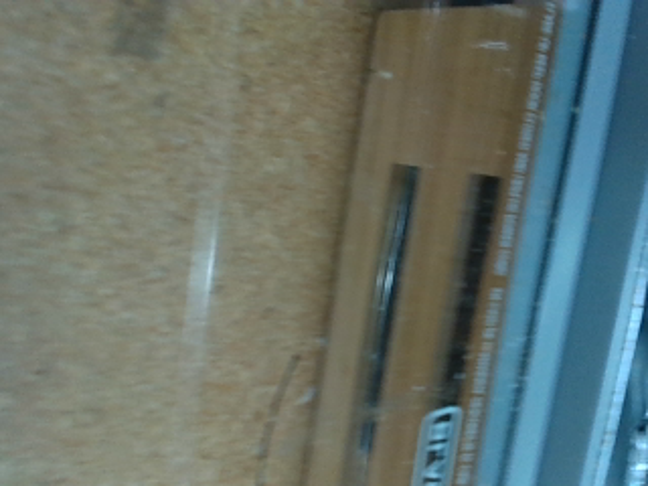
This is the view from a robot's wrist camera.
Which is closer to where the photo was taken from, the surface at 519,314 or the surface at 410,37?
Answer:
The surface at 519,314.
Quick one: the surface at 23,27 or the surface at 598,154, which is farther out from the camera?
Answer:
The surface at 598,154.
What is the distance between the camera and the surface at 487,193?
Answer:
Approximately 16.0 cm.
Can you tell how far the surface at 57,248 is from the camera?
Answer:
Approximately 12.5 cm.
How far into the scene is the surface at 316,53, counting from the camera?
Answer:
Approximately 16.8 cm.
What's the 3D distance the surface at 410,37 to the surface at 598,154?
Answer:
Approximately 6.3 cm.
